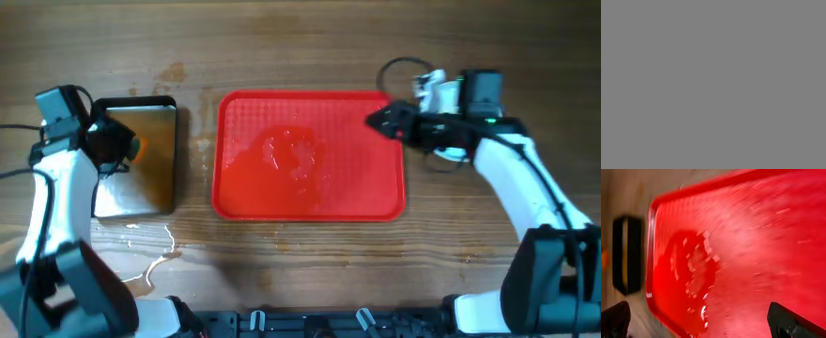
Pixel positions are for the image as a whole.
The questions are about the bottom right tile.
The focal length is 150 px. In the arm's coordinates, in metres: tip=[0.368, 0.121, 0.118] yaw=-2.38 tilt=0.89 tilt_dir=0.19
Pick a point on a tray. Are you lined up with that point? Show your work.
Tray: at (775, 239)
Where the gripper would land, going straight down: (774, 282)
Error right in the image ≈ 0.001 m
Error up in the image ≈ 0.052 m
Image right, in the arm's axes = (cos(yaw), sin(yaw)) = (cos(-2.38), sin(-2.38)) = (-0.724, -0.690)
Image up, in the arm's axes = (-sin(yaw), cos(yaw)) = (0.690, -0.724)
Move = error right × image right + error up × image up = 0.001 × (-0.724, -0.690) + 0.052 × (0.690, -0.724) = (0.035, -0.038) m
Goal = tip + move = (0.368, 0.121) + (0.035, -0.038) = (0.403, 0.083) m
Length of the move = √(0.035² + (-0.038)²) = 0.052 m
Lined up (within 0.02 m)? 0.052 ≥ 0.02, so no
